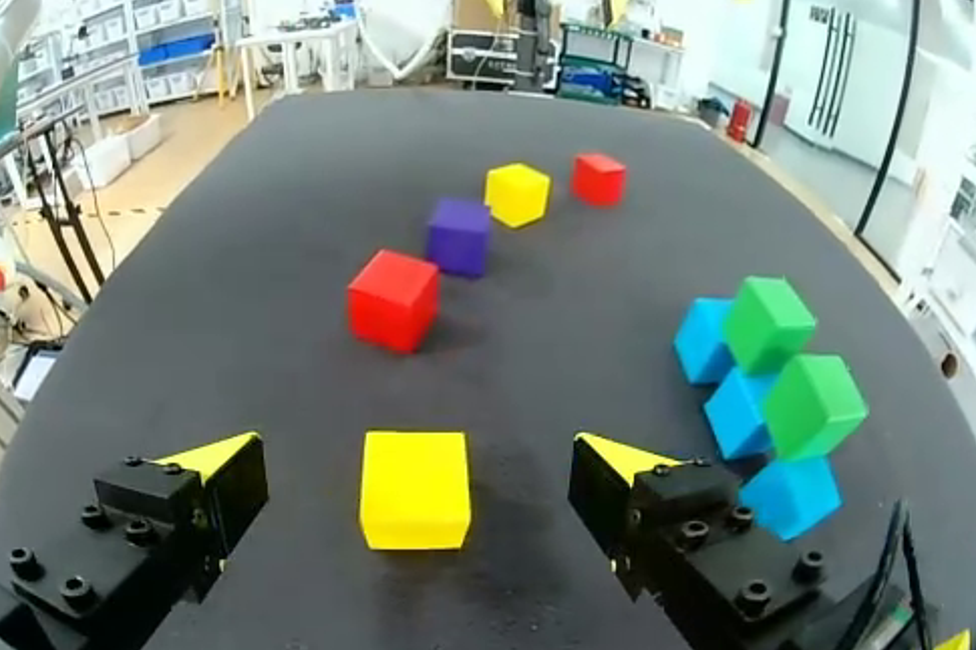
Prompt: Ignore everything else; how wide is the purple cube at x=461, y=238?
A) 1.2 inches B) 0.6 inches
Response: A

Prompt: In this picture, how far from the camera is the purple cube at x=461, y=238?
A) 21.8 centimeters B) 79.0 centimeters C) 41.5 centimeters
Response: A

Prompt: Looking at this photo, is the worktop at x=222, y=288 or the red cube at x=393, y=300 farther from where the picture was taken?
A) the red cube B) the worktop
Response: B

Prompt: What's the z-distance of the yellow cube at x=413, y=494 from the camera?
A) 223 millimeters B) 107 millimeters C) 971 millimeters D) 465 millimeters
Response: B

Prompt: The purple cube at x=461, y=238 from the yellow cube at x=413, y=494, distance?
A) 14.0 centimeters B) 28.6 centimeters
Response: A

